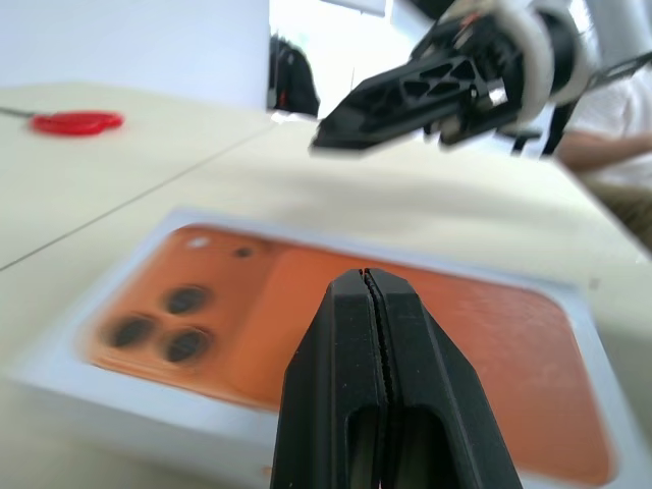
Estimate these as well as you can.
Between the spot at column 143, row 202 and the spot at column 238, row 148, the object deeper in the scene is the spot at column 238, row 148.
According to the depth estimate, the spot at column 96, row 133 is 435 millimetres from the camera.
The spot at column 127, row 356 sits 117 millimetres from the camera.
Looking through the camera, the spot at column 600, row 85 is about 190 millimetres away.
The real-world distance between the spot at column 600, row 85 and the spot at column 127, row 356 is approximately 231 millimetres.
